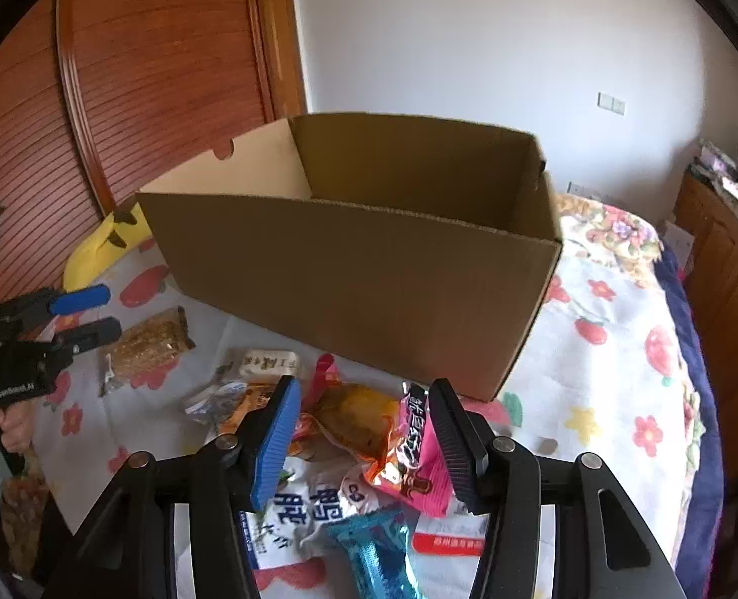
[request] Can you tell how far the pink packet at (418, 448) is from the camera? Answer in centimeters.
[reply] It's 15 centimeters away.
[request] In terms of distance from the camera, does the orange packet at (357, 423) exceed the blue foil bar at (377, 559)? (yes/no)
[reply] yes
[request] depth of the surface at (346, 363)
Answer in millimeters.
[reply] 213 millimeters or so.
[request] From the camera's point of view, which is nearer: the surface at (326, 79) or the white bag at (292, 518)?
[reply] It looks like the white bag at (292, 518) is nearer.
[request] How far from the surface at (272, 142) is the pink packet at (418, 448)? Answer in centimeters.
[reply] ~36 centimeters
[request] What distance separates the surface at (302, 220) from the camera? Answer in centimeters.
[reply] The depth is 14 centimeters.
